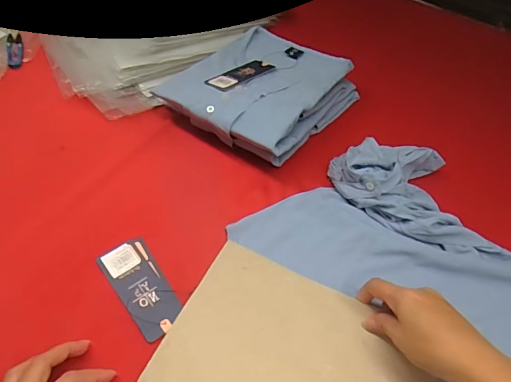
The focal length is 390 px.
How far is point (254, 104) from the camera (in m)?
0.588
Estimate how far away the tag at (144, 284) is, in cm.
42.9
